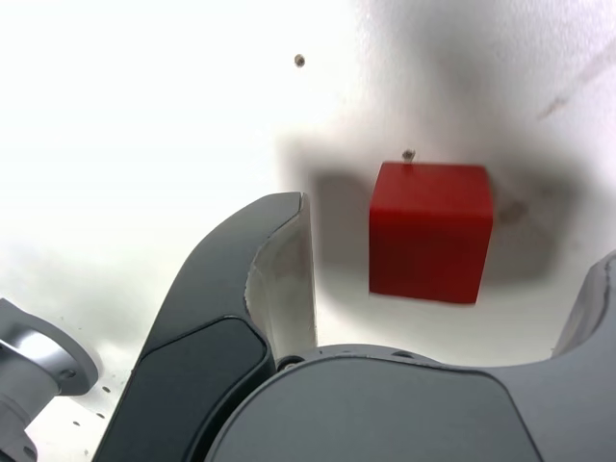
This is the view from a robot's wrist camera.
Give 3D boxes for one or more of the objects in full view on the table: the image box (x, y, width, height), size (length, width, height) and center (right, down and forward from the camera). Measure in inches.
- red cube: [370, 163, 123, 140]; [1.6, 1.5, 1.7]; [1.9, -0.1, 5.9] in

